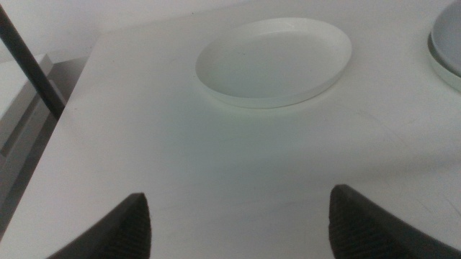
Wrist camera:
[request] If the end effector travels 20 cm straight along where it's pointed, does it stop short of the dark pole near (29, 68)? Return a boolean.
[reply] True
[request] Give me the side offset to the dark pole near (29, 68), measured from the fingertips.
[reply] 24 cm left
